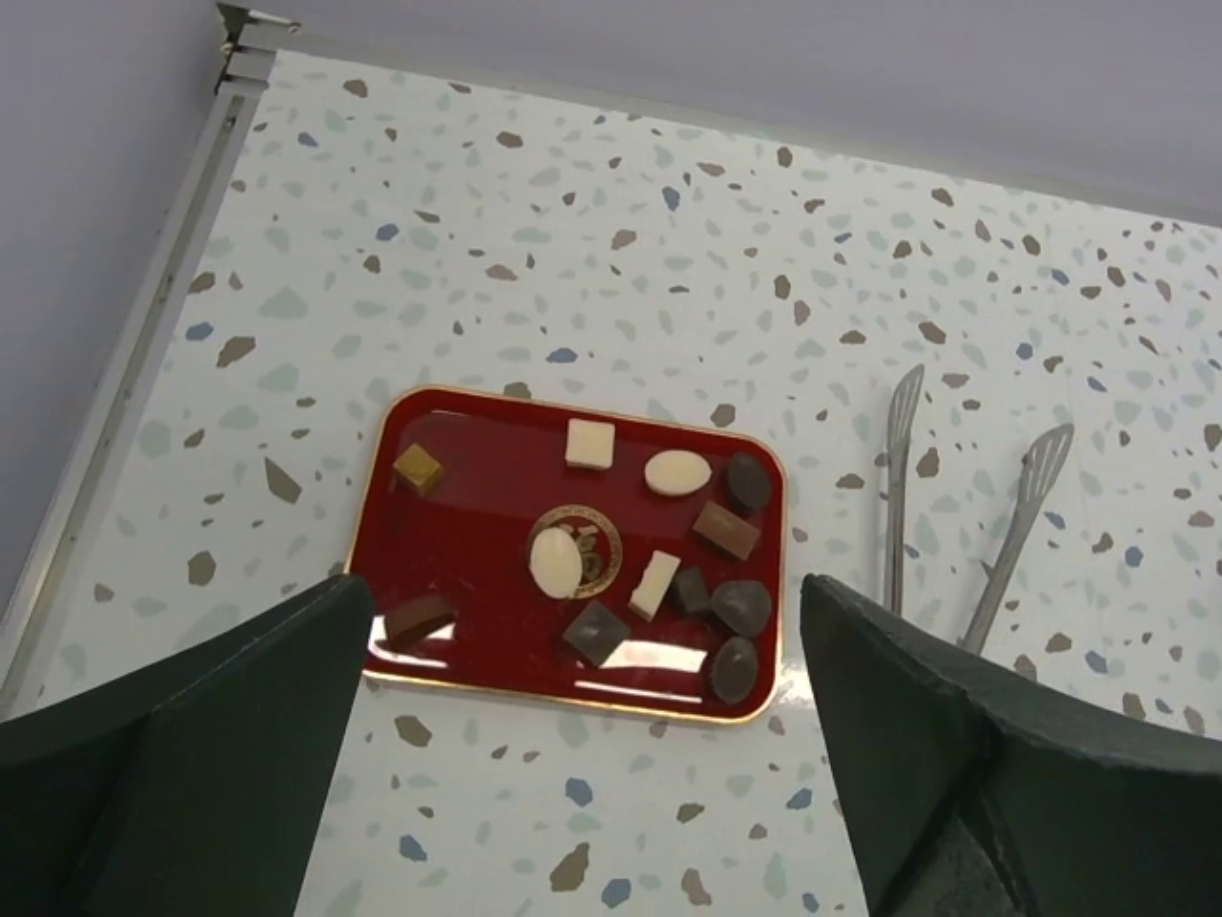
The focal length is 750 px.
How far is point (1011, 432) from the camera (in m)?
0.506
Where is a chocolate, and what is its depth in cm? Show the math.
Location: (739, 600)
Edge pixels: (722, 583), (764, 625)
Span in the image = √((764 − 722)² + (625 − 583)²) = 59 px
True span ≈ 3.2 cm
Depth = focal length × true span / span in the image = 750 × 3.2 / 59 = 40.7 cm
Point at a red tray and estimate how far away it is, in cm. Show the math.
Location: (455, 543)
Edge pixels: (358, 526), (782, 583)
Span in the image = √((782 − 358)² + (583 − 526)²) = 428 px
True span ≈ 23.9 cm
Depth = focal length × true span / span in the image = 750 × 23.9 / 428 = 41.9 cm
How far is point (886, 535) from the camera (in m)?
0.465
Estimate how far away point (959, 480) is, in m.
0.486
